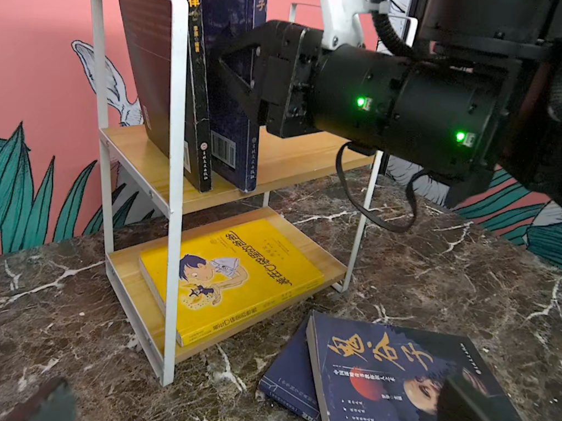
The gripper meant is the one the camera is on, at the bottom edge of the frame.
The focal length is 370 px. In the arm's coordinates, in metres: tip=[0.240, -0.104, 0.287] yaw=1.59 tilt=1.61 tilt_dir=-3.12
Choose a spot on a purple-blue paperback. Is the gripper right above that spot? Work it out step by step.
Purple-blue paperback: at (232, 35)
Where the gripper would land: below the image
Offset right in the image: about -0.017 m
Offset up in the image: about 0.249 m
Image right, in the arm's axes = (cos(yaw), sin(yaw)) = (cos(1.59), sin(1.59)) = (-0.019, 1.000)
Image up, in the arm's axes = (-sin(yaw), cos(yaw)) = (-1.000, -0.019)
Move = offset right * image right + offset up * image up = -0.017 * (-0.019, 1.000) + 0.249 * (-1.000, -0.019) = (-0.249, -0.022) m
New position = tip + move = (0.240, -0.104) + (-0.249, -0.022) = (-0.009, -0.126) m
Distance to move = sqrt((-0.249)^2 + (-0.022)^2) = 0.250 m
Lined up (within 0.02 m)? 0.250 >= 0.02, so no
